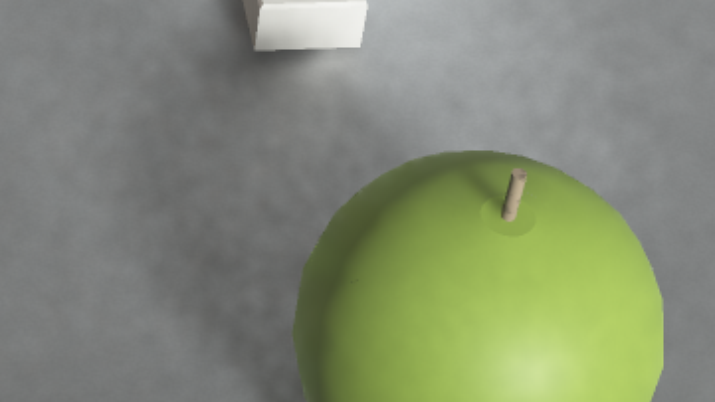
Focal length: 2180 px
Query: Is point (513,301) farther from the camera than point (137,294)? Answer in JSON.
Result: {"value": false}
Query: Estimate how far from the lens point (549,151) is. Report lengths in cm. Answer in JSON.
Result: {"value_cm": 46.2}
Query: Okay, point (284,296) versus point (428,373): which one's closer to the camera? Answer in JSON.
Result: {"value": "point (428,373)"}
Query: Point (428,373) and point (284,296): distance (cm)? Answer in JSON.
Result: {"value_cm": 7.5}
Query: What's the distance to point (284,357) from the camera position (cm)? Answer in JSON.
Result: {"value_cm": 41.3}
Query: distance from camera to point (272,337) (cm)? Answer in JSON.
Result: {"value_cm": 41.6}
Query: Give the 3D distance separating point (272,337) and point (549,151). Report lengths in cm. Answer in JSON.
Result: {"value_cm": 8.1}
